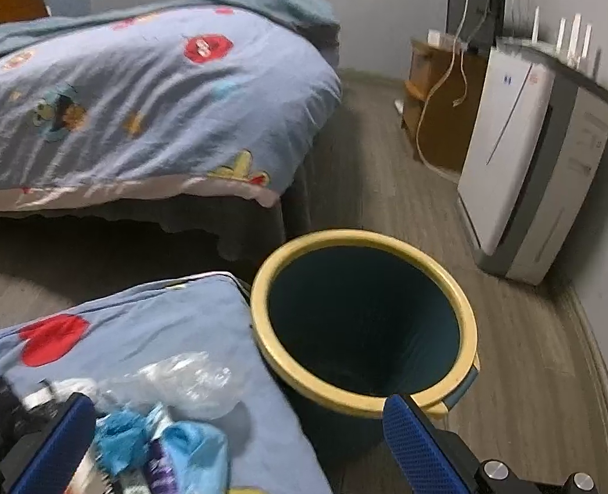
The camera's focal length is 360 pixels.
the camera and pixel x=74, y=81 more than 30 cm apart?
Yes
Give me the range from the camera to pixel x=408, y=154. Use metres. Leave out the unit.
1.494
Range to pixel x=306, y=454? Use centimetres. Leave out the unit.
27.1
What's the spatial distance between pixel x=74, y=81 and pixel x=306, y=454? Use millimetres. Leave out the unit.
701
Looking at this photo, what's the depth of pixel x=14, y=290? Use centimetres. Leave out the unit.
65.5
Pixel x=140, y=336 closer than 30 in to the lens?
Yes
